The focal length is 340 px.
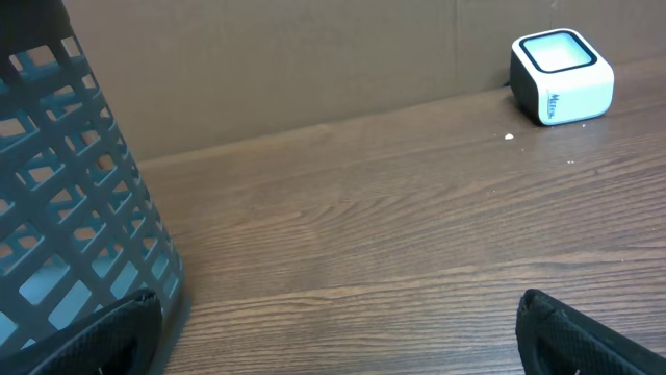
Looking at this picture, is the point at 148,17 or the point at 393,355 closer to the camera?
the point at 393,355

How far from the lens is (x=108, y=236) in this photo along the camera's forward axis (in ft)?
0.72

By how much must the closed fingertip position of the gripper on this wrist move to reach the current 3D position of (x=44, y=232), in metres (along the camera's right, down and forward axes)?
(-0.152, -0.011, 0.081)

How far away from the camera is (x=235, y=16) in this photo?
535 millimetres

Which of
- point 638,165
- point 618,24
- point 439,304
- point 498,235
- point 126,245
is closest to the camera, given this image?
point 126,245

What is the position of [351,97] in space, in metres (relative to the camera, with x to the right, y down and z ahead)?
(0.029, -0.163, 0.603)

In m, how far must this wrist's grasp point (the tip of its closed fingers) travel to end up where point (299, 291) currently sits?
0.23

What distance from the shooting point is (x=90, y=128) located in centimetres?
21.7

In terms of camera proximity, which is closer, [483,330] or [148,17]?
[483,330]

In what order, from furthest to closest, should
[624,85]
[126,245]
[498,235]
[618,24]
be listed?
[618,24] > [624,85] > [498,235] > [126,245]

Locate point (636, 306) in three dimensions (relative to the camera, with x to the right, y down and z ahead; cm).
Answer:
(21.2, 8.3, 23.5)

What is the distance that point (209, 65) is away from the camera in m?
0.58

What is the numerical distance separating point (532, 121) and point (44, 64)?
0.52m

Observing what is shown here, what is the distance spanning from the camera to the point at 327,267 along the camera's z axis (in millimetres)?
332

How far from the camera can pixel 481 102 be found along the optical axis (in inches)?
21.43

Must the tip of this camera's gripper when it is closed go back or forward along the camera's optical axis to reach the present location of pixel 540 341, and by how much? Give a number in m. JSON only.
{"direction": "back", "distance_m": 0.021}

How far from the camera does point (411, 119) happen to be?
0.55 meters

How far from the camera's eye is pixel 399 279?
0.30 meters

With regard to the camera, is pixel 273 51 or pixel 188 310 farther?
pixel 273 51

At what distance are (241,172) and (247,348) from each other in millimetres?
312

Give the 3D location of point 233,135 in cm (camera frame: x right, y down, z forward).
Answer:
(-19.5, -10.2, 65.1)

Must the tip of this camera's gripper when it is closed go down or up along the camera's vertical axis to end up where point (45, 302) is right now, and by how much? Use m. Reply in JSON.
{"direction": "down", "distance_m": 0.025}

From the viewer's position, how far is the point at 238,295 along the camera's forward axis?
0.33 m

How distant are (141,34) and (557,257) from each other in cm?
65.8

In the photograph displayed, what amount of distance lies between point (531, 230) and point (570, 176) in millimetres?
98

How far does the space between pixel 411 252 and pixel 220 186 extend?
1.050 ft

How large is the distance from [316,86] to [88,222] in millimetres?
448
